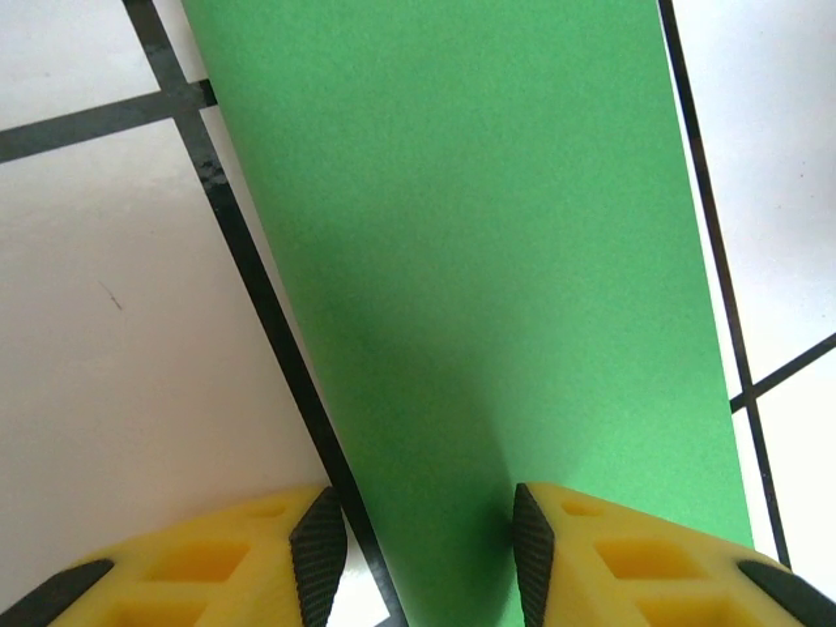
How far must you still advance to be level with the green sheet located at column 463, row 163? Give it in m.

0.029

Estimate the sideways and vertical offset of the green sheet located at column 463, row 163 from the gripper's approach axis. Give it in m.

right: 0.007, up: 0.055

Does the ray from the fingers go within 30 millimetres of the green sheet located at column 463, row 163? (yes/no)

No

